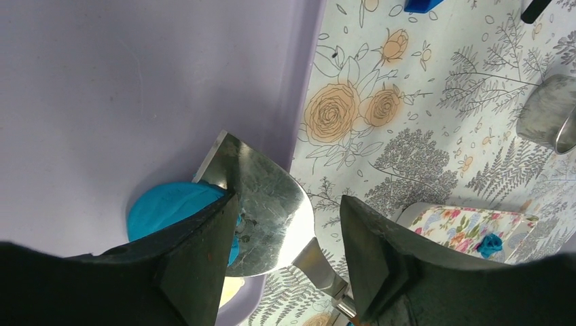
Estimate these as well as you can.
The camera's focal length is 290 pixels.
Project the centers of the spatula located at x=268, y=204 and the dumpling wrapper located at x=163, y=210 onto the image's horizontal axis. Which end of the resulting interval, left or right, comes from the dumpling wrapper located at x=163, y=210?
Left.

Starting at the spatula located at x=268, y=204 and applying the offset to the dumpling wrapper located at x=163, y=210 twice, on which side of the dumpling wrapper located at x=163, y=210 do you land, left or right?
Left.

